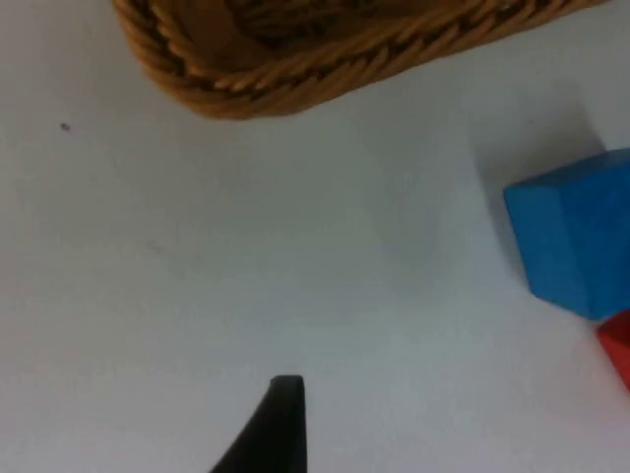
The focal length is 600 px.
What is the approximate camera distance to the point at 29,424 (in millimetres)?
251

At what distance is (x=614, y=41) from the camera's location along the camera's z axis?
253mm

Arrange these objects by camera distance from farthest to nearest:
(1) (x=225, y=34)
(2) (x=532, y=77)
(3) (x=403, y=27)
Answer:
1. (2) (x=532, y=77)
2. (1) (x=225, y=34)
3. (3) (x=403, y=27)

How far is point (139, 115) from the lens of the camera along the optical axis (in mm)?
245

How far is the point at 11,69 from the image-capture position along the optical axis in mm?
241

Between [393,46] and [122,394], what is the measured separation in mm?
174

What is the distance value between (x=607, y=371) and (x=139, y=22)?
9.04 inches

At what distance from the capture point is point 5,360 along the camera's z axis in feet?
0.815

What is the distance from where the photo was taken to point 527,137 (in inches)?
9.99

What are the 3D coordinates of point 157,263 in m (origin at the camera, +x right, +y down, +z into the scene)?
(-0.066, 0.007, 0.249)

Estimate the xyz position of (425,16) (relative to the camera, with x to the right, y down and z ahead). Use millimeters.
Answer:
(32, -70, 185)

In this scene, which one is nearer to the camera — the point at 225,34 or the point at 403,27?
the point at 403,27

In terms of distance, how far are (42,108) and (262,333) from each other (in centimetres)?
12.6

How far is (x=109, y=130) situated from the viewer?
244 millimetres

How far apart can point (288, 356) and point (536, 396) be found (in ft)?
0.355

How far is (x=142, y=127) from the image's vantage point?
0.245 meters

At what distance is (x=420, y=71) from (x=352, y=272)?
87mm

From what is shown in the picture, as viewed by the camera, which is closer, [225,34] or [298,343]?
[225,34]

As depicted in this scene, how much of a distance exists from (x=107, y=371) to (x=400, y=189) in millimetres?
143

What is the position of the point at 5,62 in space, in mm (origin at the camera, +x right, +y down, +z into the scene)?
(-124, -73, 241)

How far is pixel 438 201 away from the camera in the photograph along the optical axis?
0.831 ft

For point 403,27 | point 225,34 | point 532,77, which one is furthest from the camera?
point 532,77
